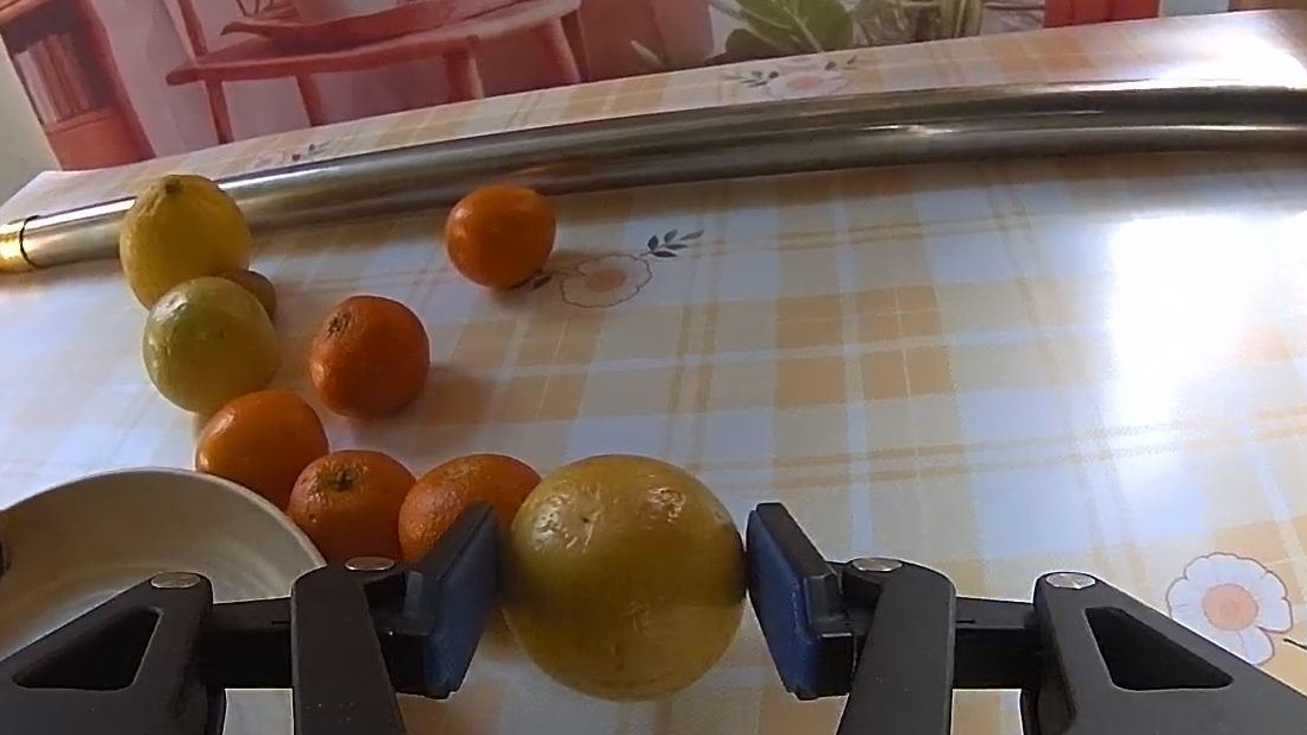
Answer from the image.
Where is the yellow fruit located at (621, 551) relative to the lemon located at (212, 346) in the image, left or right?
a. left
b. right
=> b
Compared with the orange located at (258, 443), is the yellow fruit located at (621, 551) on the right or the left in the picture?
a. right
b. left
=> a
Toward the lemon in the image: is the yellow fruit located at (621, 551) moved up or down?
a. down
b. up
=> b
Would a robot that picked up the yellow fruit located at (621, 551) and carried it to the lemon need to move it farther from the camera or closer to the camera?
a. farther
b. closer
=> a
Depth relative to the camera, the orange located at (258, 443) vs the yellow fruit located at (621, 551): closer or farther?
a. closer
b. farther
=> b
Quick check: is the yellow fruit located at (621, 551) too wide for fingers that open to 54 mm?
a. Yes
b. No
=> b
